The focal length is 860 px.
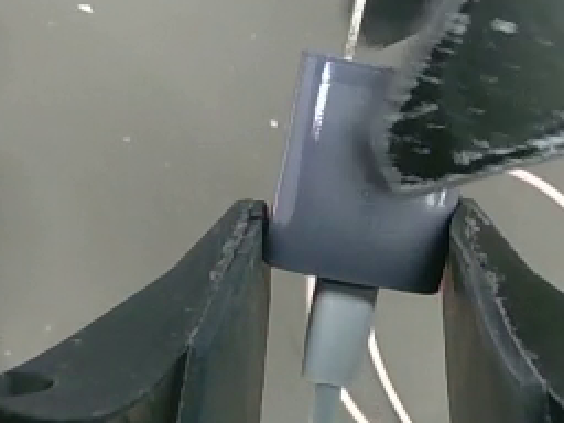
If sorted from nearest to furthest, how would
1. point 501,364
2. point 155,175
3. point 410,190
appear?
point 501,364
point 410,190
point 155,175

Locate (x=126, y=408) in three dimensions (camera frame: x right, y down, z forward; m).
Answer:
(-0.011, 0.014, 0.066)

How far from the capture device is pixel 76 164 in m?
0.391

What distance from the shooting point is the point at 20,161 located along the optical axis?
1.283ft

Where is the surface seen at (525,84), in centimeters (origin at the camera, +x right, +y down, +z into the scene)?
(3.2, -1.6, 10.9)

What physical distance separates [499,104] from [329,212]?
0.032 metres

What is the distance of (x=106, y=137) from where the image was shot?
394 mm

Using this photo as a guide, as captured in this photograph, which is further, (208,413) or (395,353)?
(395,353)

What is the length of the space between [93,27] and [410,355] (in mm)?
210

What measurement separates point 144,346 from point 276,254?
0.046 m

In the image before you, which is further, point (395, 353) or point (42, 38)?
point (42, 38)

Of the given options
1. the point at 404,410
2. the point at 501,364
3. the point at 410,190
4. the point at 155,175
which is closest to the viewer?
the point at 501,364

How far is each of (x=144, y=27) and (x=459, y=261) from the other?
32.0cm

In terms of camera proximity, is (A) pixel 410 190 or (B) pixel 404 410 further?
(B) pixel 404 410

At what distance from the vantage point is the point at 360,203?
129 millimetres

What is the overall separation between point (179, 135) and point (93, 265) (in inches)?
2.67

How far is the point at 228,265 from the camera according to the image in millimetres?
113

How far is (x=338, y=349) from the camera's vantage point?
0.135m

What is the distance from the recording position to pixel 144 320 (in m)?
0.096

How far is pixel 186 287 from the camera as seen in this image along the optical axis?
105 mm

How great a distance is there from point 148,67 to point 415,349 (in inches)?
6.92

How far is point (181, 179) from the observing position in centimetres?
38.9

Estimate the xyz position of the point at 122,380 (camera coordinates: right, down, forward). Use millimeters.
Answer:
(-14, 14, 78)
